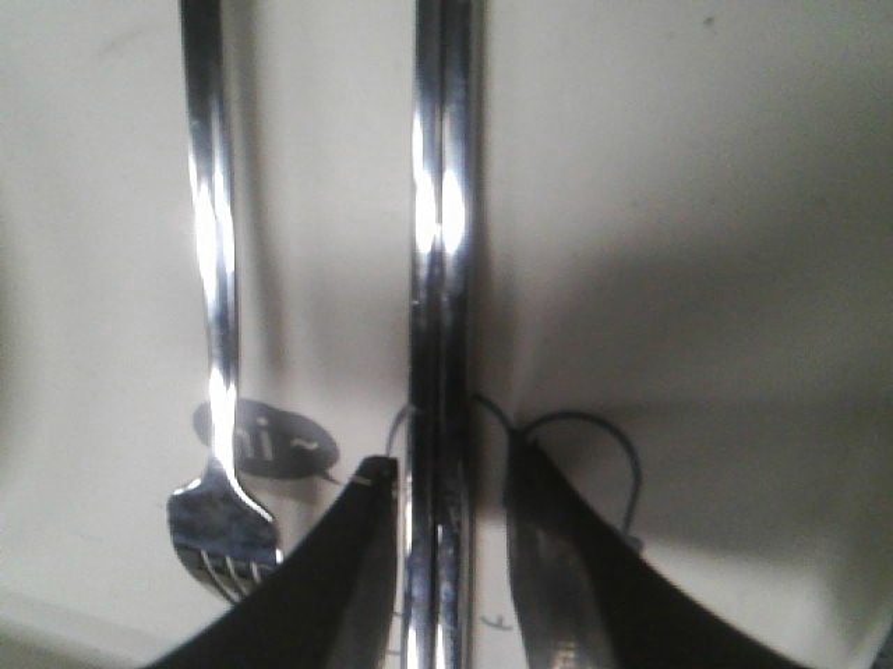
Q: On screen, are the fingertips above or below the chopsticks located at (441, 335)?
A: Below
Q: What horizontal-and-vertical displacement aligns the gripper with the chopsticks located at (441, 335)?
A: 0.1 inches left, 1.0 inches up
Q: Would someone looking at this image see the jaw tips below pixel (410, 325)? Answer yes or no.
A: Yes
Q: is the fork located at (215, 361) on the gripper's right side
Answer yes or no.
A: No
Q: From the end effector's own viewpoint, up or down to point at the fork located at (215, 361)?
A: Up
